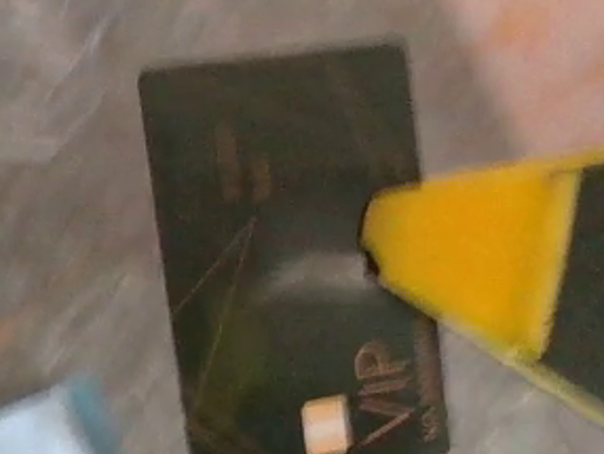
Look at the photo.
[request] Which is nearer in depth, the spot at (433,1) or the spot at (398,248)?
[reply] The spot at (398,248)
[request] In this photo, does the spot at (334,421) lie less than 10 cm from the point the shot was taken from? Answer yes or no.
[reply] No
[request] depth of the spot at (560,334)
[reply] 15.1 cm
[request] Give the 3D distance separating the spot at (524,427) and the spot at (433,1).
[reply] 36.2 cm
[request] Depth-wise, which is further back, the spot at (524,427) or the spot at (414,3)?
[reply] The spot at (414,3)
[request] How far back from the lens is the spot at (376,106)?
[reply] 16.7 cm
